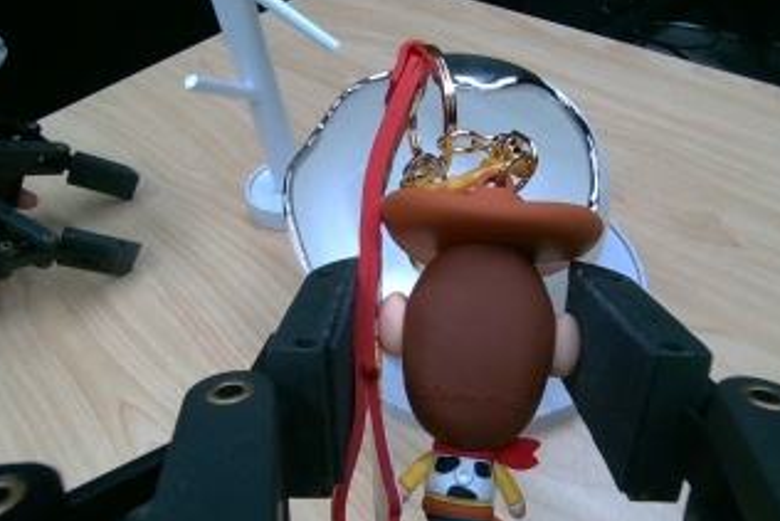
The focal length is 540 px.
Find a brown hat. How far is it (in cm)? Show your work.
Pixel: (435, 218)
Endpoints: (384, 217), (601, 235)
Size in the image = √((601 − 384)² + (235 − 217)²) = 218 px
True size ≈ 3.7 cm
Distance = focal length × true size / size in the image = 540 × 3.7 / 218 = 9.2 cm
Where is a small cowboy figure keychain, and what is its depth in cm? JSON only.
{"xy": [482, 339], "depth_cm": 8.2}
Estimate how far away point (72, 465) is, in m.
0.25
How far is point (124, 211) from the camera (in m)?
0.37
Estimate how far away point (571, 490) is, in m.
0.22
